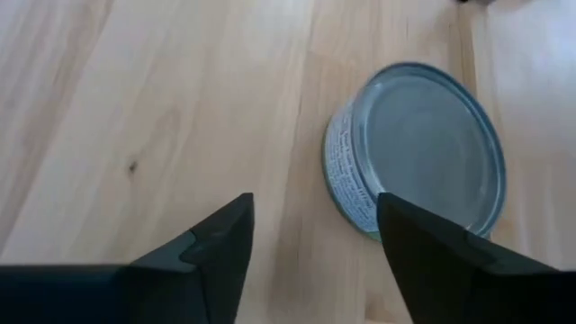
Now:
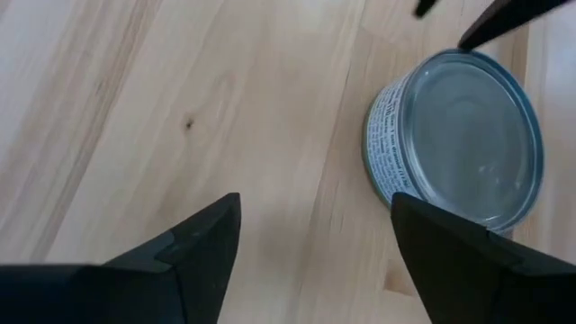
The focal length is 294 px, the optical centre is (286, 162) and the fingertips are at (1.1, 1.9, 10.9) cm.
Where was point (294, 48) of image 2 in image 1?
[242, 79]
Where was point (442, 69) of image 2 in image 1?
[391, 84]
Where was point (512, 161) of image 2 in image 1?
[475, 168]
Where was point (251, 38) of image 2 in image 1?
[196, 74]
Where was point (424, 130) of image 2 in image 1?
[380, 146]
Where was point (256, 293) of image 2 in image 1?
out of view
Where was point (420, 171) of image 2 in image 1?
[381, 188]
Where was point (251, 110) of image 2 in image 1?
[200, 146]
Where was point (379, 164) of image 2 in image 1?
[340, 186]
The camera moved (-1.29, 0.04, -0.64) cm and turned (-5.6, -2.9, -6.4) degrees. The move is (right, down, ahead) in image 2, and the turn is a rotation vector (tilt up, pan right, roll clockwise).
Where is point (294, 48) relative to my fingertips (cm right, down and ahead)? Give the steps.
Match in image 1: (242, 79)
Lens distortion: small
Corrected for the turn = (242, 79) rotated by (5.6, 2.9, 6.4) degrees = (267, 44)
Parallax in x = 267 - 294 = -27 px
Pixels from centre = 267 - 286 = -19 px
Depth = (focal length * move right - pixels from centre * move ahead) / parallax = (294 * (-1.29) - (-19) * (-0.64)) / (-27) = (-379.26 - 12.16) / (-27) = -391.42 / (-27) = 14.5 cm
Right of the camera = (x - centre x) * depth / focal length = (294 - 286) * 14.5 / 294 = 0.4 cm
Down from the camera = (y - centre y) * depth / focal length = (48 - 162) * 14.5 / 294 = -5.6 cm
From the fingertips = (right, down, depth) - fingertips = (0.4, -5.6, 14.5) - (1.1, 1.9, 10.9) = (-0.7, -7.5, 3.6) cm
Would the fingertips close on that exact spot? no
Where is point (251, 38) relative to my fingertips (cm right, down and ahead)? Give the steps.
Match in image 1: (196, 74)
Lens distortion: small
Corrected for the turn = (196, 74) rotated by (5.6, 2.9, 6.4) degrees = (221, 34)
Parallax in x = 221 - 251 = -30 px
Pixels from centre = 221 - 286 = -65 px
Depth = (focal length * move right - pixels from centre * move ahead) / parallax = (294 * (-1.29) - (-65) * (-0.64)) / (-30) = (-379.26 - 41.6) / (-30) = -420.86 / (-30) = 14.0 cm
Right of the camera = (x - centre x) * depth / focal length = (251 - 286) * 14.0 / 294 = -1.7 cm
Down from the camera = (y - centre y) * depth / focal length = (38 - 162) * 14.0 / 294 = -5.9 cm
From the fingertips = (right, down, depth) - fingertips = (-1.7, -5.9, 14.0) - (1.1, 1.9, 10.9) = (-2.8, -7.8, 3.1) cm
Would the fingertips close on that exact spot? no
